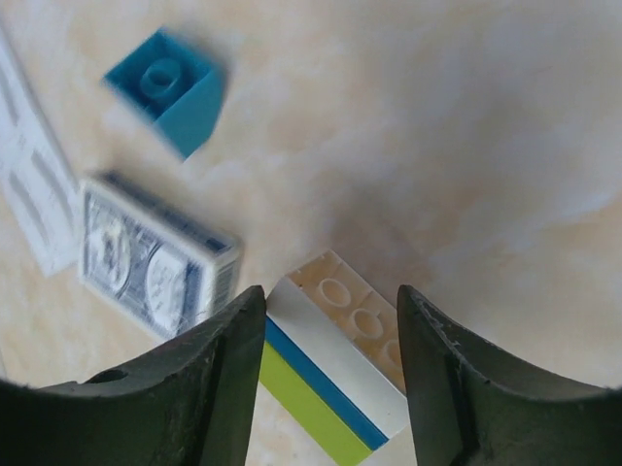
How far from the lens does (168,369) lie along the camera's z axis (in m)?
0.08

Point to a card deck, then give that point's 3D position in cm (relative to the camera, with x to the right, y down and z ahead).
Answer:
(155,257), at (-7.0, 1.1, 19.7)

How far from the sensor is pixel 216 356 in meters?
0.09

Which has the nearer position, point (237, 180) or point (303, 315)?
point (303, 315)

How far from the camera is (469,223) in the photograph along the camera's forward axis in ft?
0.45

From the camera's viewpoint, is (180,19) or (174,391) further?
(180,19)

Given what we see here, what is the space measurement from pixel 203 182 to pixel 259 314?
86mm

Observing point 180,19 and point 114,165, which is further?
point 114,165

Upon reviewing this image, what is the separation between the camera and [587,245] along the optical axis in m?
0.12

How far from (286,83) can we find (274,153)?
1.07 inches

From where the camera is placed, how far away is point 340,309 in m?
0.14

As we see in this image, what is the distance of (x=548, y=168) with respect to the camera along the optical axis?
0.12 meters

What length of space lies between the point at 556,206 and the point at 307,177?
0.09m

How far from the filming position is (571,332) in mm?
127

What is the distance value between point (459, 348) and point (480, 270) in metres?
0.06

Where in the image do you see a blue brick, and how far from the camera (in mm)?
(167, 87), 162 mm

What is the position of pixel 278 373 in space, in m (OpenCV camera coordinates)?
(-0.012, 0.051, 0.154)

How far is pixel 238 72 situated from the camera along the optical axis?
0.17m

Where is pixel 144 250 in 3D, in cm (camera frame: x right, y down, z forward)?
(-7.7, 0.8, 20.1)
